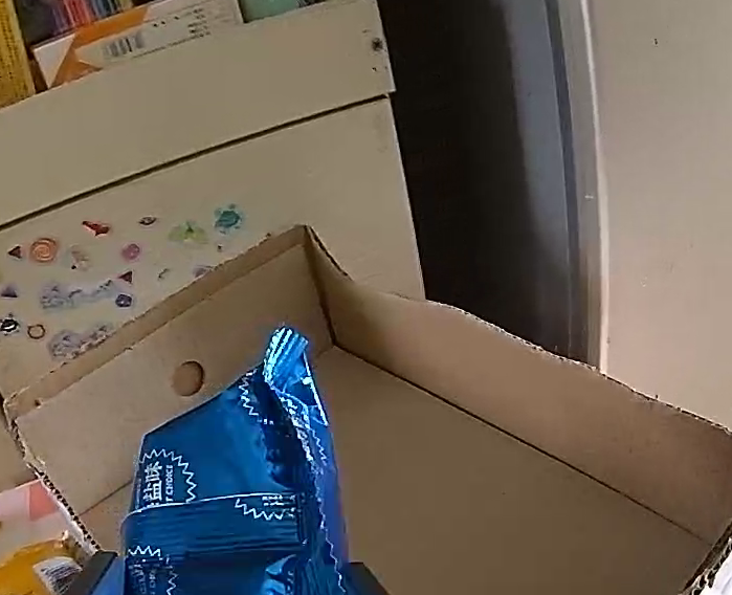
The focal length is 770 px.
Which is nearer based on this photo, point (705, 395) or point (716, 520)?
point (716, 520)

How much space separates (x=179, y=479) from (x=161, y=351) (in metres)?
0.26

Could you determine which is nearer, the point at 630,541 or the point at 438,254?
the point at 630,541

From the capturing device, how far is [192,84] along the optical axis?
381 millimetres

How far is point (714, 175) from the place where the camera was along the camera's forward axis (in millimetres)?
394

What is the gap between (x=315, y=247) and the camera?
0.43 m

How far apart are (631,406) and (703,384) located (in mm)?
206

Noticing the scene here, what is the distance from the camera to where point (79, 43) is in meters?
0.38

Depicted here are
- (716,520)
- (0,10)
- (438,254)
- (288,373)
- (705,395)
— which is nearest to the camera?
(288,373)

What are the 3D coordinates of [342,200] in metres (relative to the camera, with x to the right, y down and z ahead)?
(-0.012, -0.055, 0.440)

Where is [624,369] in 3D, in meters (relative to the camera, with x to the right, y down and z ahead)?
(0.154, 0.038, 0.442)

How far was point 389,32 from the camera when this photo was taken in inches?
20.64

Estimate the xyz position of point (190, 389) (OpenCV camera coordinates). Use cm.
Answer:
(-9.4, 4.9, 40.8)

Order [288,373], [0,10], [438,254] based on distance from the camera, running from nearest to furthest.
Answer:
[288,373], [0,10], [438,254]

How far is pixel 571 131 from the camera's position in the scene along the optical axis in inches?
16.38

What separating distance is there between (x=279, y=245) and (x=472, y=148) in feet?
0.56

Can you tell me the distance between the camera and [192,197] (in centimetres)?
40.5

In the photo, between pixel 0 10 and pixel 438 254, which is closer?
pixel 0 10

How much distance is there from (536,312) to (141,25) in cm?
31.3

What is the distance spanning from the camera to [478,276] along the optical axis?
1.902 ft

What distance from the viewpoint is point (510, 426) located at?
370mm

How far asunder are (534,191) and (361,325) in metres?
0.14

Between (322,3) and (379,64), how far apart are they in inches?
1.77
